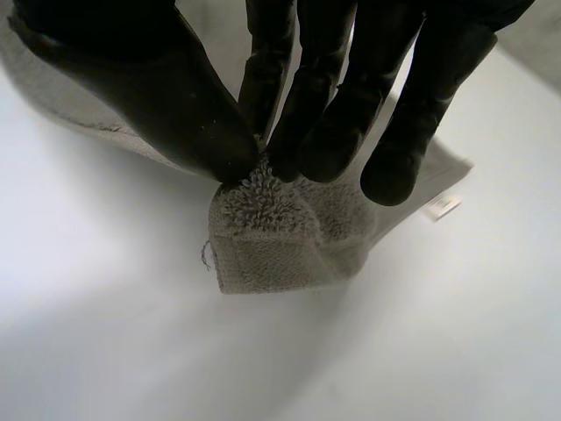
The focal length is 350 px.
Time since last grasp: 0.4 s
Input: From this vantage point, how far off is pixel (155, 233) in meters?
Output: Approx. 0.262 m.
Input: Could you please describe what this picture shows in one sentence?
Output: A black robotic or gloved hand is pinching a greyish terry cloth towel above a smooth white surface.
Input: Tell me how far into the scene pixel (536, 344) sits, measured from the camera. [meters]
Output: Approx. 0.292 m.
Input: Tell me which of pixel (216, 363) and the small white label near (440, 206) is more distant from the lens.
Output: The small white label near (440, 206).
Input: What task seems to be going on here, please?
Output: Picking up or folding a towel
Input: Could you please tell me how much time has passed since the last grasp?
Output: It has been 0.4 s since the last grasp.
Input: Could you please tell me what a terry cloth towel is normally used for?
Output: It is normally used for drying or wiping things.
